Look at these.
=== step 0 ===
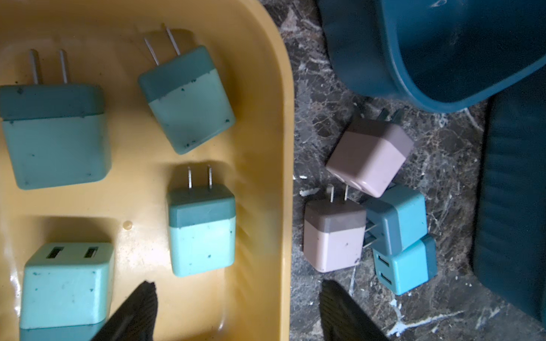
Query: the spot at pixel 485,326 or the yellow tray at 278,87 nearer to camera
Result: Looks like the yellow tray at 278,87.
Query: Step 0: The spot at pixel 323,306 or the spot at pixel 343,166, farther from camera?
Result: That's the spot at pixel 343,166.
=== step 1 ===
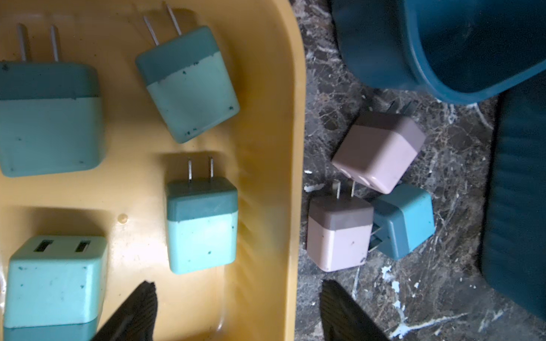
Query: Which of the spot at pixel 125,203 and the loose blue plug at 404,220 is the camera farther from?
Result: Looks like the loose blue plug at 404,220.
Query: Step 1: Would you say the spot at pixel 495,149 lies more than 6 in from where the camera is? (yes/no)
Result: yes
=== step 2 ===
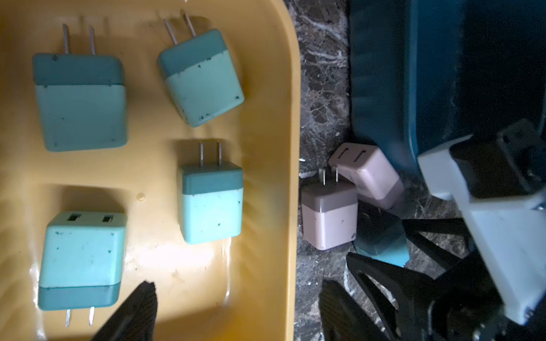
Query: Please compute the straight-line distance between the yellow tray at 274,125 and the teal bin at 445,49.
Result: 9.3 in
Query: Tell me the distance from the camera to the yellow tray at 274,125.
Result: I'd say 5.9 in.
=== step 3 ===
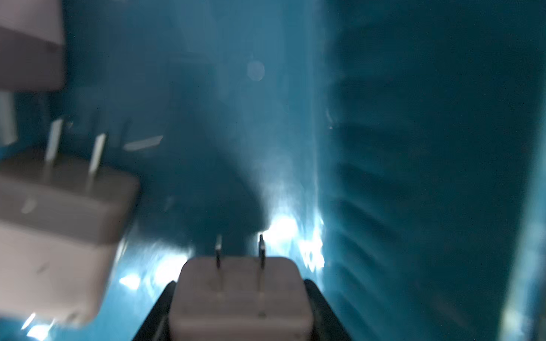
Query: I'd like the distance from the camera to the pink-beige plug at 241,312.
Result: It's 2.8 in away.
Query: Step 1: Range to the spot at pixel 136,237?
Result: About 5.9 in.
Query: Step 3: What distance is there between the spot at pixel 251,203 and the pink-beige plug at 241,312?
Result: It's about 1.8 in.
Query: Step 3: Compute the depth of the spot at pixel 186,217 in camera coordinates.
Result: It's 4.1 in away.
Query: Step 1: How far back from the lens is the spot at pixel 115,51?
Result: Its depth is about 4.8 in.
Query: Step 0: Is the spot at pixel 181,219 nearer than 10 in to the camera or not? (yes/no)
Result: yes
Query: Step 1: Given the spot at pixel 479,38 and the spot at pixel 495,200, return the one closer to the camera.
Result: The spot at pixel 479,38, by the look of it.
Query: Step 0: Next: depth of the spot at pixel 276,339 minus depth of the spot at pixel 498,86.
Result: Approximately -1.2 in.
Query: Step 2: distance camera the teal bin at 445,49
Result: It's 11.0 in away.
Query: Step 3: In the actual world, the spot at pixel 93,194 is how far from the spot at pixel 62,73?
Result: Close to 1.6 in.
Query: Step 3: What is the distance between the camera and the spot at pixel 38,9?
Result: It's about 2.4 in away.
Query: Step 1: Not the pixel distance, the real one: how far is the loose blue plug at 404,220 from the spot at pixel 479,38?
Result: Around 6.0 in, point to point.
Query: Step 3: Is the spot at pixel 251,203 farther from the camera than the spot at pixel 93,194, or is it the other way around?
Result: I think the spot at pixel 251,203.
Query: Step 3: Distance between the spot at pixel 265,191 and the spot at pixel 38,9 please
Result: Just about 3.9 in.
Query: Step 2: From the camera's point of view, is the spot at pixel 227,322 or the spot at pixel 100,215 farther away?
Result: The spot at pixel 227,322.
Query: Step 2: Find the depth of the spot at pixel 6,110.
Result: About 4.6 in from the camera.
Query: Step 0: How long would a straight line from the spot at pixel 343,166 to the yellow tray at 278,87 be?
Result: About 3.9 in apart.
